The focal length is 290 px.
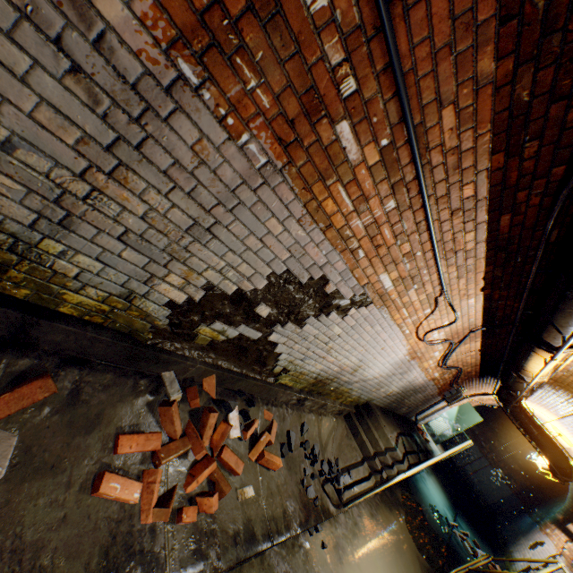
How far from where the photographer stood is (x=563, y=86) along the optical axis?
1.55 metres

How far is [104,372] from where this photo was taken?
6.66 feet

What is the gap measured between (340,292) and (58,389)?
7.27 feet

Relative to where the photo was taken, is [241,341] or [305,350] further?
[305,350]

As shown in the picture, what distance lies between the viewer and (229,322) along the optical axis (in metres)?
2.47

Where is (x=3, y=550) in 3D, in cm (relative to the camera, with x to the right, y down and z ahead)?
(-137, 127, 138)

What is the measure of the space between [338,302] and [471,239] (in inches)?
53.6

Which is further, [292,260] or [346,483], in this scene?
[346,483]

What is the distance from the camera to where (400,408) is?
27.0 ft

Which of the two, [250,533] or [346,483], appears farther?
[346,483]

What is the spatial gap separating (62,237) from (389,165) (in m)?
1.92

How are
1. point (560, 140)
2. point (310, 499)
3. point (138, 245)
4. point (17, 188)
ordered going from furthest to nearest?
point (310, 499) → point (560, 140) → point (138, 245) → point (17, 188)

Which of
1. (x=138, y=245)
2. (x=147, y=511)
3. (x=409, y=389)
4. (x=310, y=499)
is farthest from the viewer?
(x=409, y=389)

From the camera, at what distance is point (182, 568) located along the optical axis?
6.56 feet

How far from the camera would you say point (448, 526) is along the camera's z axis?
29.4ft

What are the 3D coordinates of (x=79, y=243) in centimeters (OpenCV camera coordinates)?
(-110, -23, 152)

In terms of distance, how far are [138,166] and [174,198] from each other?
0.22m

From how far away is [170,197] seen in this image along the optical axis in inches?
60.0

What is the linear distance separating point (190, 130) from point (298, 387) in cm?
361

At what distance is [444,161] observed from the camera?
192 cm

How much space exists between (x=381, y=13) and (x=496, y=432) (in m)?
21.1

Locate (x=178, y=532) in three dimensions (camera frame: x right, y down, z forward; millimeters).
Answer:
(-797, 1816, 2117)

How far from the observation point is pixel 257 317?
2.56 m
